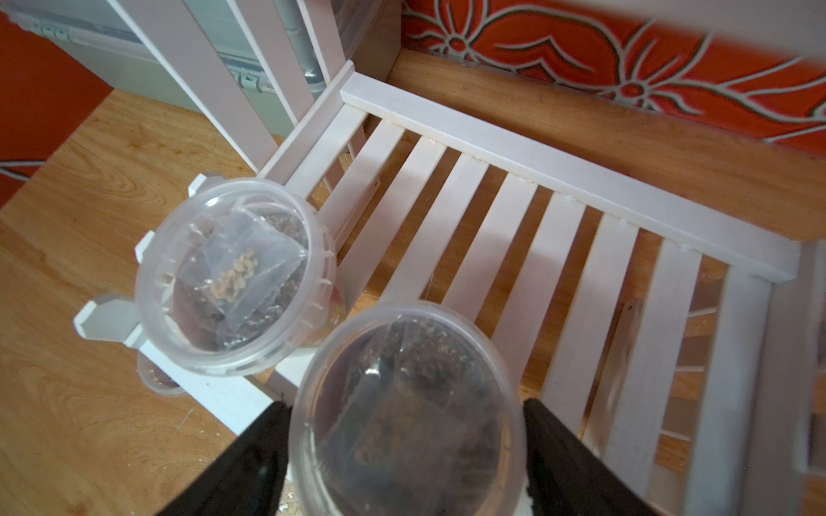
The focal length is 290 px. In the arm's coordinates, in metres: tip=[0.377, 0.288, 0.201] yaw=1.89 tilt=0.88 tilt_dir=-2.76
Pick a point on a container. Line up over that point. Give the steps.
Container: pixel (408, 423)
Going straight down, the gripper lands at: (406, 416)
Error right in the picture ≈ 0.002 m
Error up in the picture ≈ -0.001 m
Picture right, in the arm's axes = (cos(yaw), sin(yaw)) = (cos(1.89), sin(1.89)) = (-0.314, 0.949)
Picture up, in the arm's axes = (-sin(yaw), cos(yaw)) = (-0.949, -0.314)
Move = error right × picture right + error up × picture up = 0.002 × (-0.314, 0.949) + (-0.001) × (-0.949, -0.314) = (0.000, 0.002) m
Goal = tip + move = (0.377, 0.288) + (0.000, 0.002) = (0.377, 0.290) m
Length of the move = √(0.000² + 0.002²) = 0.002 m
Lined up already (within 0.02 m)? 0.002 < 0.02, so yes
